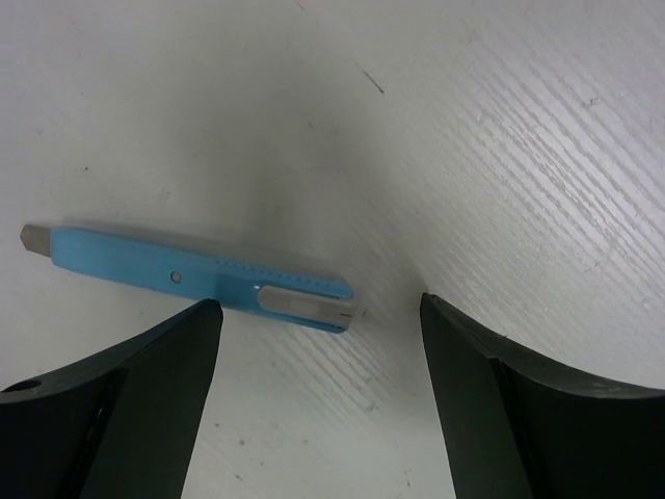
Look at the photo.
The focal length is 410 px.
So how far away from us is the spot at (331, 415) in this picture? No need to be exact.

7 in

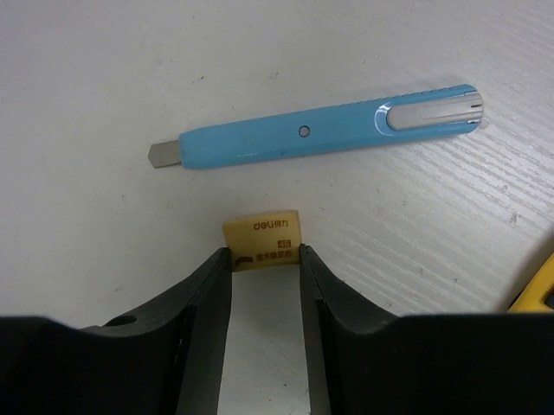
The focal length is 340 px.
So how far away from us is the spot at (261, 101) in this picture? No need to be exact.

6 in

